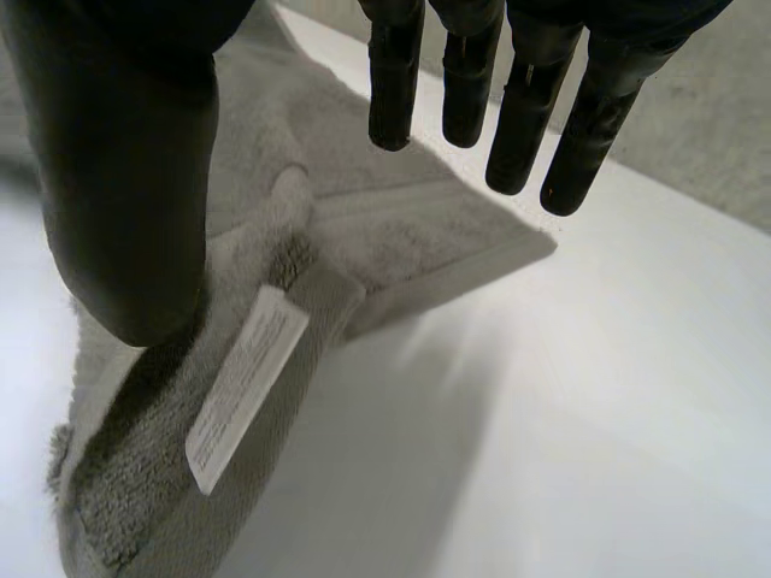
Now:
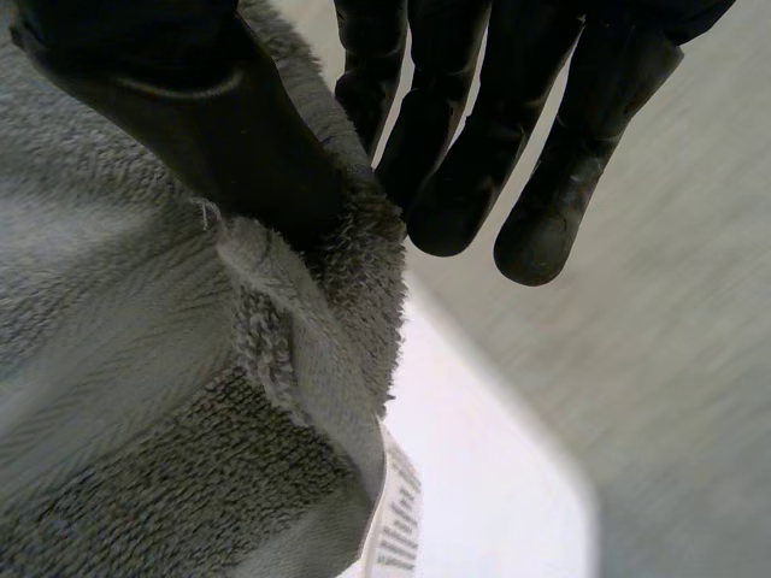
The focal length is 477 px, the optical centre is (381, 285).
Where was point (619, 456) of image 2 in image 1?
out of view
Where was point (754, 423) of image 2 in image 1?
out of view
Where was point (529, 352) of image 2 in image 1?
[678, 142]
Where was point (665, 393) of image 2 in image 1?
out of view
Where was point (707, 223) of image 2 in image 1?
out of view
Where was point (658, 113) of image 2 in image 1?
out of view
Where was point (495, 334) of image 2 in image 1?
[636, 140]
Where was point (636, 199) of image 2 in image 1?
out of view
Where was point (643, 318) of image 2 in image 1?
out of view
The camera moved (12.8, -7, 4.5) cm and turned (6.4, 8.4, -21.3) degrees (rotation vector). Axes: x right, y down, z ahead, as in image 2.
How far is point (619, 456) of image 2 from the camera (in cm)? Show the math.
Match in image 1: out of view, so can't triangulate
Depth by eye ≈ 62.5 cm
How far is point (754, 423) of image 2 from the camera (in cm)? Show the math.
Match in image 1: out of view, so can't triangulate
Depth by eye ≈ 55.3 cm
